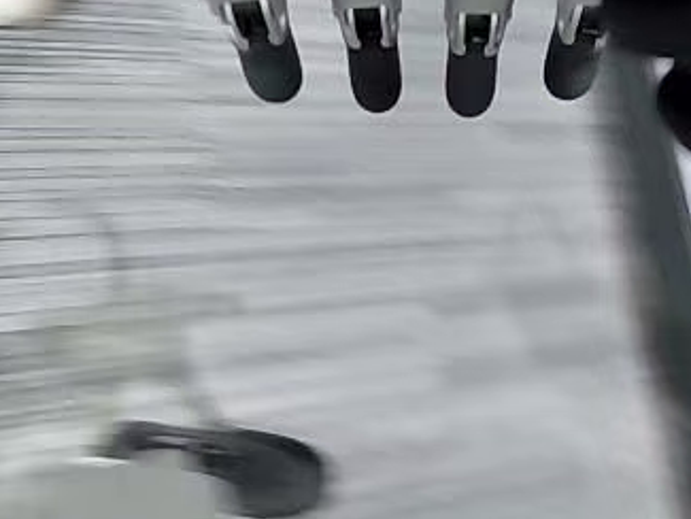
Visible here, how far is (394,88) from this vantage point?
0.194 m

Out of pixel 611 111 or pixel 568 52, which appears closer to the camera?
pixel 568 52

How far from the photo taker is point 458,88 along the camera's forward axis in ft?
0.591

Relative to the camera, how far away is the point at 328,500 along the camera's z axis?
58.5 centimetres

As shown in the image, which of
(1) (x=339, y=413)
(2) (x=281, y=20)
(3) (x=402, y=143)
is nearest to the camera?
(2) (x=281, y=20)

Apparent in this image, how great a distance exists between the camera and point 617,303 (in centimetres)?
67.5

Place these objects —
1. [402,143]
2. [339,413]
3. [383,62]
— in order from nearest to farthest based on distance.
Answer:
[383,62], [339,413], [402,143]

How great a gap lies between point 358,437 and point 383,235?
18.7 centimetres

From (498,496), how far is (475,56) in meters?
0.537

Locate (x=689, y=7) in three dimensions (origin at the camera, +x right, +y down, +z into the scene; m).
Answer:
(0.031, -0.023, 0.055)

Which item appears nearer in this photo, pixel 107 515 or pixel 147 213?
pixel 107 515

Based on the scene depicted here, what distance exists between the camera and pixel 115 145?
60.5cm

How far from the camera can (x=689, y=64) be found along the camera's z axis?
61 millimetres

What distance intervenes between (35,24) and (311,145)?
0.242m

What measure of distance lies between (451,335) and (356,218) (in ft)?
0.475

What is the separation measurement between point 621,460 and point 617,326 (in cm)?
13.7

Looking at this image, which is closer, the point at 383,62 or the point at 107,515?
the point at 383,62

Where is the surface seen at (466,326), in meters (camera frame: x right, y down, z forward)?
(0.118, 0.065, 0.637)

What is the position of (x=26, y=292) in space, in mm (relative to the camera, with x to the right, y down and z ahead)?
(-242, 25, 573)

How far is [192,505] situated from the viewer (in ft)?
1.071

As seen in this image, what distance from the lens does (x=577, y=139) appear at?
70.1 centimetres

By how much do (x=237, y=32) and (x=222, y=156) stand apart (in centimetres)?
47.1

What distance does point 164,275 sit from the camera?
0.594m
